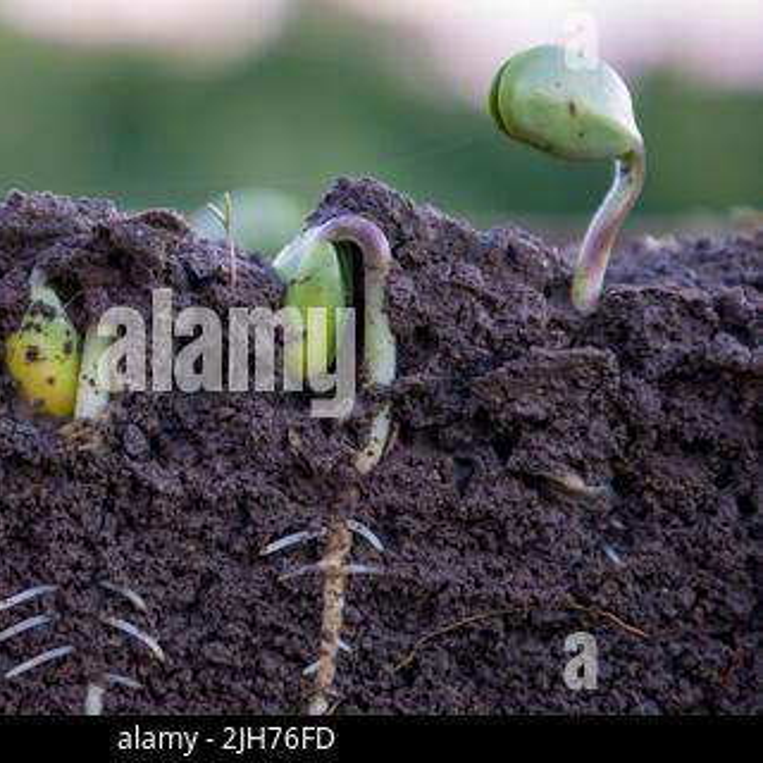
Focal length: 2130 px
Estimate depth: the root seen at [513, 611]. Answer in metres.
Roughly 0.250 metres.
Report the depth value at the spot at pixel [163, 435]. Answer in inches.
Roughly 9.7 inches.
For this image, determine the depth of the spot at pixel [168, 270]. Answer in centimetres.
Roughly 24.6 centimetres.
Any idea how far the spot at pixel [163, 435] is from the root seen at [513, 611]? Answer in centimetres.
Roughly 4.6 centimetres.
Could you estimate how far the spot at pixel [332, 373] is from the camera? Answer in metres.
Roughly 0.249 metres.
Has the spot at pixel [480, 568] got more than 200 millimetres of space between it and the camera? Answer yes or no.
Yes.
